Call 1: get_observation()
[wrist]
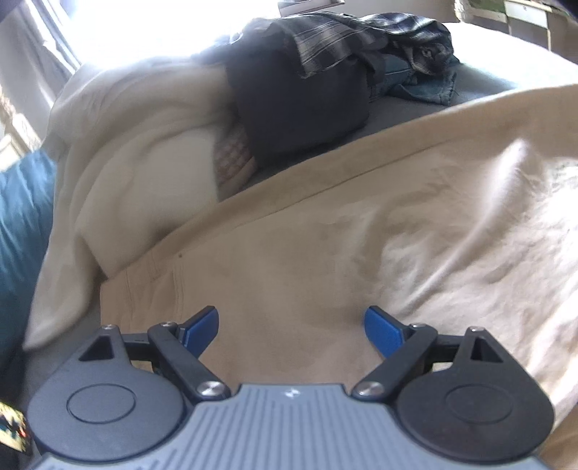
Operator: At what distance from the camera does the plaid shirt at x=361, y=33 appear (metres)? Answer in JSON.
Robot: {"estimate_m": 0.224}
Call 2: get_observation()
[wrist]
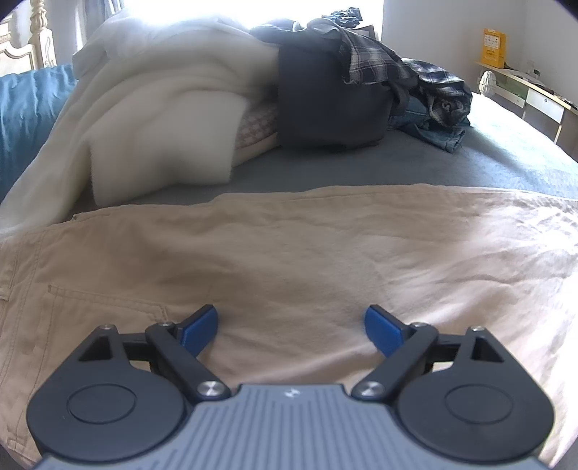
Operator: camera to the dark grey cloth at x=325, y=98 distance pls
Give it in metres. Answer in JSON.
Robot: {"estimate_m": 0.245}
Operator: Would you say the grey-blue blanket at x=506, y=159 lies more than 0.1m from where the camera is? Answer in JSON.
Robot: {"estimate": true}
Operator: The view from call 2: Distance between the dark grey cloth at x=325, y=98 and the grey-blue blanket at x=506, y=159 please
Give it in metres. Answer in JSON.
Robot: {"estimate_m": 0.312}
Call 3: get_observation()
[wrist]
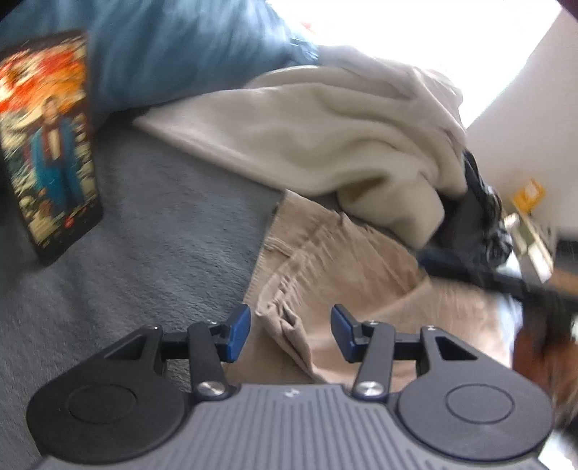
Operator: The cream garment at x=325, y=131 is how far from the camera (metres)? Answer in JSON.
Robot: {"estimate_m": 0.338}
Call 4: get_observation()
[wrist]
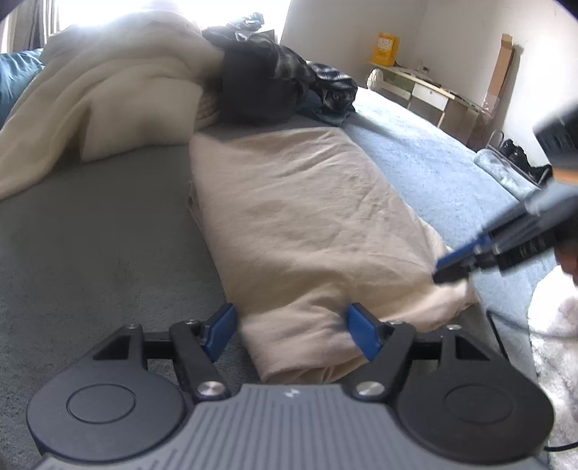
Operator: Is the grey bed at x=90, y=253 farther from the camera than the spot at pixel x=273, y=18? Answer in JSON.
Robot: {"estimate": false}
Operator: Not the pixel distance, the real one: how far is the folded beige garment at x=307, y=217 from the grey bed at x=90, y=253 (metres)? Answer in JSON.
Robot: {"estimate_m": 0.171}
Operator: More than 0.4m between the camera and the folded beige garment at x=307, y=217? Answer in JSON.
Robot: {"estimate": false}
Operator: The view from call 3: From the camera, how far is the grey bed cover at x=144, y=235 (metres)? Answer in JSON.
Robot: {"estimate_m": 0.189}
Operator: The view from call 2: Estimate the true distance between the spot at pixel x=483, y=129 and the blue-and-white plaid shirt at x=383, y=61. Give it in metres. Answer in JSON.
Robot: {"estimate_m": 0.329}
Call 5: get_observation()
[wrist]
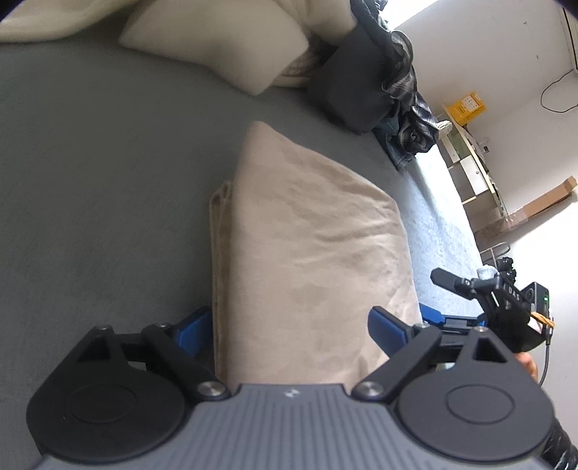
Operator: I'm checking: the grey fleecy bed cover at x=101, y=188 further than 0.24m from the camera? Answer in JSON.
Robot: {"estimate": false}
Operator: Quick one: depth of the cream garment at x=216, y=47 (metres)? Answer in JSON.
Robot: {"estimate_m": 0.181}
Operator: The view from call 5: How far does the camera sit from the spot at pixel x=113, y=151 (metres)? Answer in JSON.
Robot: {"estimate_m": 0.126}
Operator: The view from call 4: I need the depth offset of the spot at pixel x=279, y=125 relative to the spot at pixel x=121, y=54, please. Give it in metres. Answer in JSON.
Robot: {"estimate_m": 0.177}
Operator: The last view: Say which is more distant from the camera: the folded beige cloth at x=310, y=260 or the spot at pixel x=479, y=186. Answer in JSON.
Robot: {"estimate": "spot at pixel x=479, y=186"}
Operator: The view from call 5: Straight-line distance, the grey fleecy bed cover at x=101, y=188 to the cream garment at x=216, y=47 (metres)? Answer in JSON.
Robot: {"estimate_m": 0.160}
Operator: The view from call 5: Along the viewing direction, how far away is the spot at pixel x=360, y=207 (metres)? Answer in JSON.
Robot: {"estimate_m": 0.203}
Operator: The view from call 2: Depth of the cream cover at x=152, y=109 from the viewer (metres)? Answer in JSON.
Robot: {"estimate_m": 0.214}
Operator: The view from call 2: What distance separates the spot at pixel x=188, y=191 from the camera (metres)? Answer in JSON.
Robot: {"estimate_m": 0.240}
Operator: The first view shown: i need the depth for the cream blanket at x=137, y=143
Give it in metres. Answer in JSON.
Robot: {"estimate_m": 0.224}
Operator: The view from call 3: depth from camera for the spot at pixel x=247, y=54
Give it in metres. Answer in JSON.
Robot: {"estimate_m": 0.325}
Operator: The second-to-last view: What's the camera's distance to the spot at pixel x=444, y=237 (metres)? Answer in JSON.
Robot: {"estimate_m": 0.281}
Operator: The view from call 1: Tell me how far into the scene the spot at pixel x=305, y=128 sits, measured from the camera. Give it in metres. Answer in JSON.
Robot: {"estimate_m": 0.236}
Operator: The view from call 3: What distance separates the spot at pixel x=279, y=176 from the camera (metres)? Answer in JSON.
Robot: {"estimate_m": 0.302}
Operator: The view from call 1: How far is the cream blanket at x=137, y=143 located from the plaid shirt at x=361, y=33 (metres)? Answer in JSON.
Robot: {"estimate_m": 0.268}
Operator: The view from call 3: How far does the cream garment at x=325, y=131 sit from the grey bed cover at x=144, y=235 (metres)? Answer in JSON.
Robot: {"estimate_m": 0.264}
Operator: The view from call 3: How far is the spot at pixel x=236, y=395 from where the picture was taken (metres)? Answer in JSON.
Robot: {"estimate_m": 0.056}
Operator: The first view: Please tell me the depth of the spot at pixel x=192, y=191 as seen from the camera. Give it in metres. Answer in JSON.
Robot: {"estimate_m": 0.228}
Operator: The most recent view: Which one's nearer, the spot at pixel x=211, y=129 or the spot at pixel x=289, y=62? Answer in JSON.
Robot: {"estimate": "spot at pixel x=211, y=129"}
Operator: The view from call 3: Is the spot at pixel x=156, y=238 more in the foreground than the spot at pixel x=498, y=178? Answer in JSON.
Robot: {"estimate": true}
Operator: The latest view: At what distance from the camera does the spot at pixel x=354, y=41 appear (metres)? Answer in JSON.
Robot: {"estimate_m": 0.240}
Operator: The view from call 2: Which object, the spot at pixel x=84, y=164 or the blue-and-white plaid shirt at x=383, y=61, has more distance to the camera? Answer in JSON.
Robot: {"estimate": "blue-and-white plaid shirt at x=383, y=61"}
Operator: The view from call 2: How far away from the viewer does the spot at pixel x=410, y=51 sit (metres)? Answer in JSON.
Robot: {"estimate_m": 1.153}
